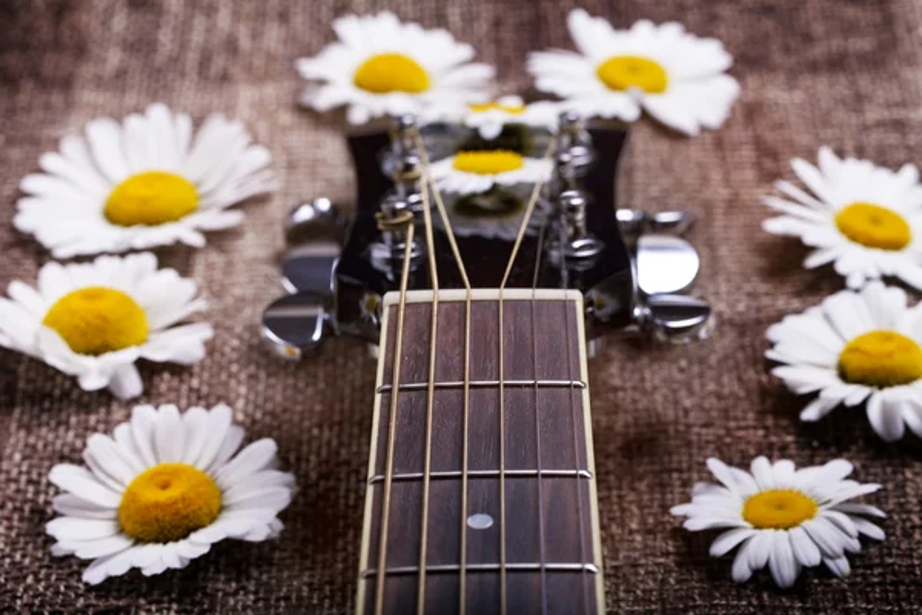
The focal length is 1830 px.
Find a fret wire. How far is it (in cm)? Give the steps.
Pixel: (492, 568)
Endpoints: (360, 574), (596, 568)
Size in pixels = √((596 − 360)² + (574 − 568)²) = 236 px
Real size ≈ 4.6 cm
Depth = focal length × real size / size in pixels = 1830 × 4.6 / 236 = 35.7 cm
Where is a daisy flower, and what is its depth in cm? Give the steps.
Pixel: (140, 183)
Endpoints: (17, 211), (269, 156)
Size in pixels = √((269 − 17)² + (211 − 156)²) = 258 px
Real size ≈ 6.8 cm
Depth = focal length × real size / size in pixels = 1830 × 6.8 / 258 = 48.2 cm
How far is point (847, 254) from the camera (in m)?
0.45
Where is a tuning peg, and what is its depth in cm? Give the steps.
Pixel: (675, 319)
Endpoints: (635, 314), (713, 323)
Size in pixels = √((713 − 635)² + (323 − 314)²) = 79 px
Real size ≈ 1.9 cm
Depth = focal length × real size / size in pixels = 1830 × 1.9 / 79 = 44.0 cm
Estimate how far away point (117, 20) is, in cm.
53.8
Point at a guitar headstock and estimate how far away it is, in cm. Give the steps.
Pixel: (484, 236)
Endpoints: (288, 239), (684, 229)
Size in pixels = √((684 − 288)² + (239 − 229)²) = 396 px
Real size ≈ 9.5 cm
Depth = focal length × real size / size in pixels = 1830 × 9.5 / 396 = 43.9 cm
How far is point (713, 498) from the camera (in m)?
0.40
